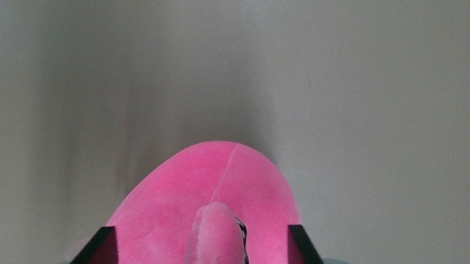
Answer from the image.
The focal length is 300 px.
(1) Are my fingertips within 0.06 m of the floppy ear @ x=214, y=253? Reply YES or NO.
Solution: YES
